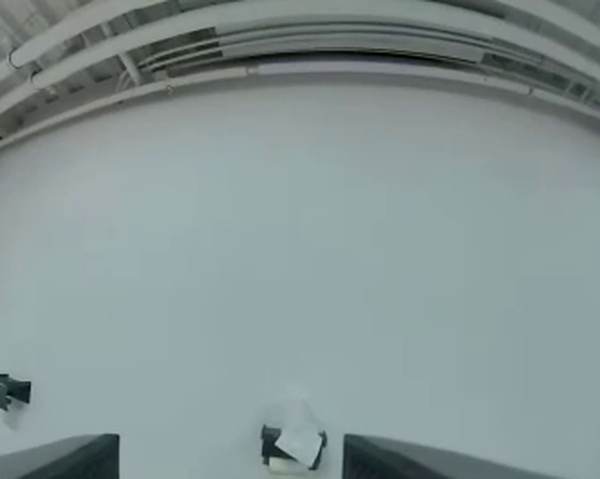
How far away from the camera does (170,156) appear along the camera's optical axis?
1025 mm

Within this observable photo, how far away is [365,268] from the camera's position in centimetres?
81.4

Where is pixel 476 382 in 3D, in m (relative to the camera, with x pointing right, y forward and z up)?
(0.522, 0.677, -0.368)

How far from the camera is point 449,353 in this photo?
71.2 centimetres

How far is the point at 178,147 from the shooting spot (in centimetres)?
104.2

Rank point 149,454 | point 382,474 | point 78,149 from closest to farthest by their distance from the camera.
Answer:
point 382,474
point 149,454
point 78,149

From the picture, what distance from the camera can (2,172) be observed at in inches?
44.25

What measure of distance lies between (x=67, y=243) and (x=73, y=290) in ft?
0.743

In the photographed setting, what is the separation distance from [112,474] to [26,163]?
192.5 cm

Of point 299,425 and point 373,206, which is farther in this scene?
point 373,206

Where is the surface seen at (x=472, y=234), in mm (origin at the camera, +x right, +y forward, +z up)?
(556, 867, 36)

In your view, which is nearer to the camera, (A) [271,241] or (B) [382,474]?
(B) [382,474]

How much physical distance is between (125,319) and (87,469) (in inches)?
34.70

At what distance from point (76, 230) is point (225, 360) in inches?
32.88

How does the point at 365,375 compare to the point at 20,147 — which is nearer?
the point at 365,375

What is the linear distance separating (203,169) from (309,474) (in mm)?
1058

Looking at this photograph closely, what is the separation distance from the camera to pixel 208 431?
604 mm

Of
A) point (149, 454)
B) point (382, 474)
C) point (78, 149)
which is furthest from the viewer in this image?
point (78, 149)

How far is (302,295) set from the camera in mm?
778

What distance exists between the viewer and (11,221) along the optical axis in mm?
945

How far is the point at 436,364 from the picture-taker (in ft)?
2.294

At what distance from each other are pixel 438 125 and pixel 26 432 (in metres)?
2.010

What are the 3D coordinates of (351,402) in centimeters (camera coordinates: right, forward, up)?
(15.6, 65.4, -42.0)
